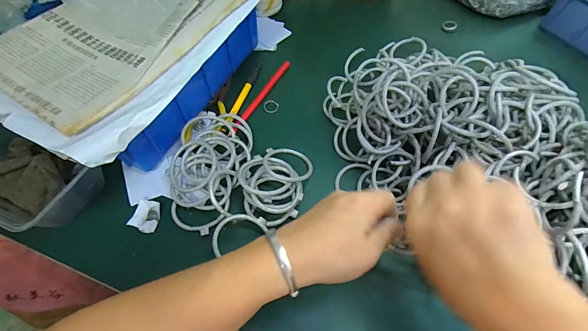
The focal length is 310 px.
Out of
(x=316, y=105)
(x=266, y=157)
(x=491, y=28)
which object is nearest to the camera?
(x=266, y=157)

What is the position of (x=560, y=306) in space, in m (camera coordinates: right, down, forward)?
(0.140, 0.074, 0.161)

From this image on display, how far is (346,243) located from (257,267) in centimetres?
6.6

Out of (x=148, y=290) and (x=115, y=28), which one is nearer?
(x=148, y=290)

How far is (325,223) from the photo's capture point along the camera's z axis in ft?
0.752

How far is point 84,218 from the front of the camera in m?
0.353

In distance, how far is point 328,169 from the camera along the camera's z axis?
0.395 meters

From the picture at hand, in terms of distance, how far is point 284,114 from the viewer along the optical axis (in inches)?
17.13

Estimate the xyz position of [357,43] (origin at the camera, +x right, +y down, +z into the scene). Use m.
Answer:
(0.106, -0.202, 0.511)

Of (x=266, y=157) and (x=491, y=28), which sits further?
(x=491, y=28)

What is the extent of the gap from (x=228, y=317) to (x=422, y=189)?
0.172 metres

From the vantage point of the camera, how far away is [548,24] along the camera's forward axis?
527 millimetres

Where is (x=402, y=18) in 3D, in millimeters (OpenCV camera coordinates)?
(192, -260, 544)

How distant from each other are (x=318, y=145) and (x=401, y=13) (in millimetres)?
322

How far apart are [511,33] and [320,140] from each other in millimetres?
413

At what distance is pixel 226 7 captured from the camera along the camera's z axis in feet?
1.221

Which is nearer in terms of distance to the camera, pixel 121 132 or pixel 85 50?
pixel 121 132

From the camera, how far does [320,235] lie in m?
0.224

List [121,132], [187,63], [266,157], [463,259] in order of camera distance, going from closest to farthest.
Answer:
[463,259], [121,132], [187,63], [266,157]

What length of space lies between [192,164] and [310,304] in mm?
205

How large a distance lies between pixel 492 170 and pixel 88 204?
436 millimetres

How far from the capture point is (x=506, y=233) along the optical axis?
7.27 inches

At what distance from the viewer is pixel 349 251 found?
221 mm
